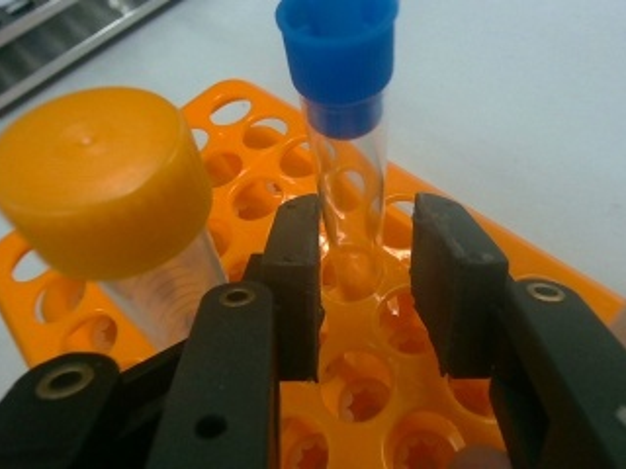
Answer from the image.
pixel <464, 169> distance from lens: 192mm
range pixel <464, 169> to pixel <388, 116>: 53mm
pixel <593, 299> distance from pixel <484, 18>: 210mm
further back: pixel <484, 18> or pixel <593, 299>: pixel <484, 18>
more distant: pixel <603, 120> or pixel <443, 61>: pixel <443, 61>
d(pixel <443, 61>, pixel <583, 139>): 89mm
